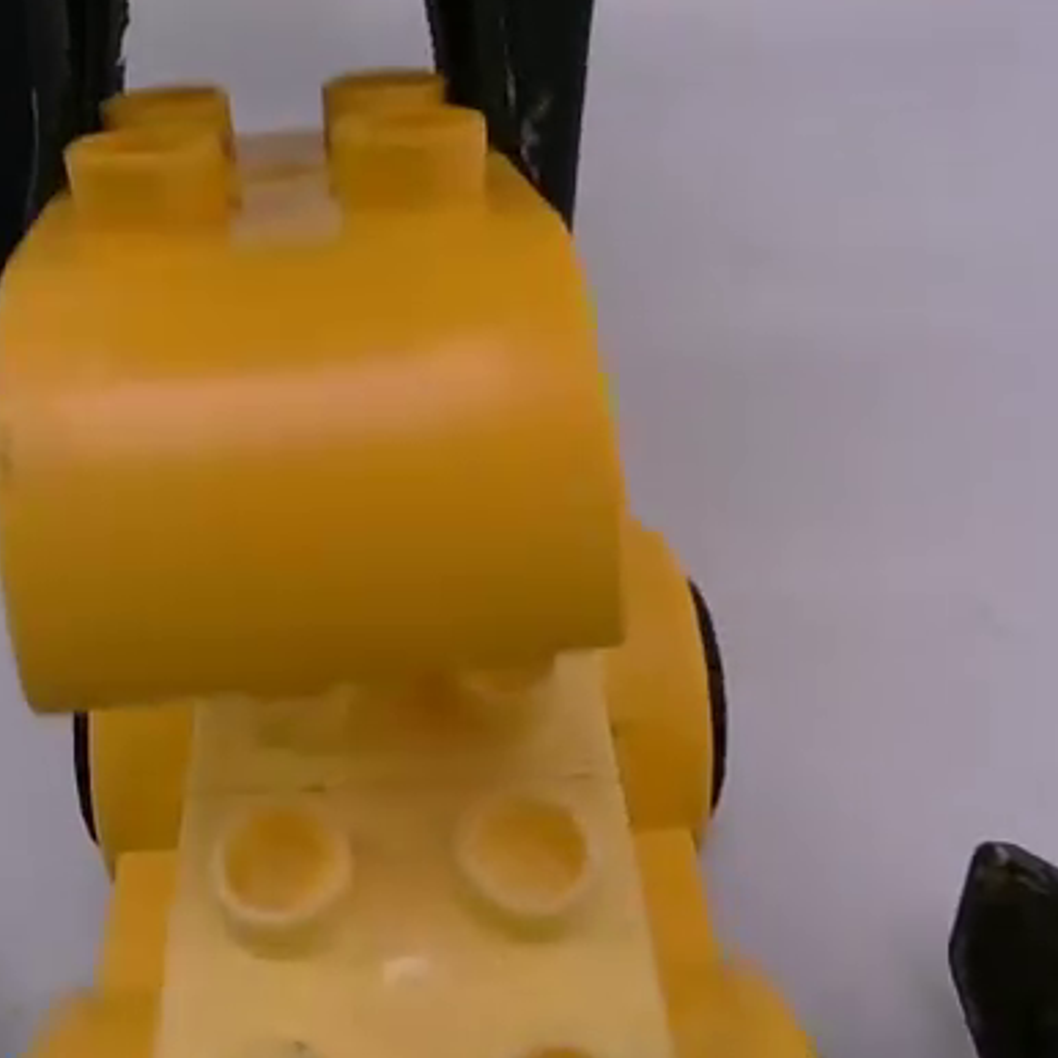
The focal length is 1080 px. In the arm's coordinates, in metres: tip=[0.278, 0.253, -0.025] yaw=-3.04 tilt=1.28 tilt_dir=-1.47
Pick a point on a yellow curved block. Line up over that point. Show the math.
Yellow curved block: at (302, 450)
Spot straight below the gripper: (433, 911)
Error right in the image ≈ -0.008 m
Error up in the image ≈ 0.001 m
Image right, in the arm's axes = (cos(yaw), sin(yaw)) = (cos(-3.04), sin(-3.04)) = (-0.995, -0.101)
Image up, in the arm's axes = (-sin(yaw), cos(yaw)) = (0.101, -0.995)
Move = error right × image right + error up × image up = -0.008 × (-0.995, -0.101) + 0.001 × (0.101, -0.995) = (0.008, 0.000) m
Target = tip + move = (0.278, 0.253) + (0.008, 0.000) = (0.286, 0.253) m
Distance to move = √(0.008² + 0.000²) = 0.008 m
Already lined up (within 0.02 m)? 0.008 < 0.02, so yes
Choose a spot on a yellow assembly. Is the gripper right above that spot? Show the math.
Yellow assembly: at (352, 598)
Spot straight below the gripper: (433, 911)
Error right in the image ≈ -0.005 m
Error up in the image ≈ -0.006 m, ignoring height (the point only appears above the landing spot because of the viewpoint)
Image right, in the arm's axes = (cos(yaw), sin(yaw)) = (cos(-3.04), sin(-3.04)) = (-0.995, -0.101)
Image up, in the arm's axes = (-sin(yaw), cos(yaw)) = (0.101, -0.995)
Move = error right × image right + error up × image up = -0.005 × (-0.995, -0.101) + (-0.006) × (0.101, -0.995) = (0.004, 0.006) m
Target = tip + move = (0.278, 0.253) + (0.004, 0.006) = (0.282, 0.259) m
Distance to move = √(0.004² + 0.006²) = 0.007 m
Lined up (within 0.02 m)? 0.007 < 0.02, so yes
